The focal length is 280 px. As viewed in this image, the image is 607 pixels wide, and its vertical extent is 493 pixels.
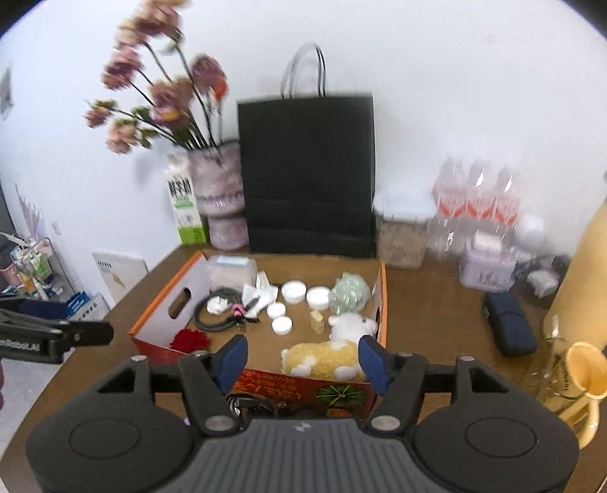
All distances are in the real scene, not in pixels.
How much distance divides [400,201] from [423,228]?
72 mm

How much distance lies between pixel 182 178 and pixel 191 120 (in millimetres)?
174

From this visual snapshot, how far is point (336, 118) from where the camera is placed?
0.398 m

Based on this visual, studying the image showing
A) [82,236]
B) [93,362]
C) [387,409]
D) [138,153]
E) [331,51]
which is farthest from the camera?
[82,236]

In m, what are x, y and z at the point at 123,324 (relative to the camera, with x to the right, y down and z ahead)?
(-0.337, 0.094, 0.443)

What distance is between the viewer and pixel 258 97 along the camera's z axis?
0.504 meters

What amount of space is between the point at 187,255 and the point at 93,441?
2.092 feet

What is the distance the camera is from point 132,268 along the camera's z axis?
991 mm

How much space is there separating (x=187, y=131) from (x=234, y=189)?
15.8 centimetres

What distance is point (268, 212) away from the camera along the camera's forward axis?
539mm

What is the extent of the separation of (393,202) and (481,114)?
258mm

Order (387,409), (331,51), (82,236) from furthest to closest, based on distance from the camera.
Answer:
(82,236) → (331,51) → (387,409)

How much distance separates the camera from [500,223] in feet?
1.472

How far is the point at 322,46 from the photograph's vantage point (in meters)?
0.409

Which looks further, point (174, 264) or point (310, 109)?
point (174, 264)

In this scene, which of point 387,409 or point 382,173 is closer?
point 387,409

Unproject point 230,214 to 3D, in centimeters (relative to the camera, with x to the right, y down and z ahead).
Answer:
(-15.8, -12.5, 58.0)

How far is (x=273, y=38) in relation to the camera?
1.368 ft

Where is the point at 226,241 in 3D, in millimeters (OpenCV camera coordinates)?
(-174, -73, 616)

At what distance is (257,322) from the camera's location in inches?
16.92

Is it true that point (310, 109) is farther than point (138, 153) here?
No

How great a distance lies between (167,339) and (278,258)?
0.221 m

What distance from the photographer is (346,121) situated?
15.55 inches
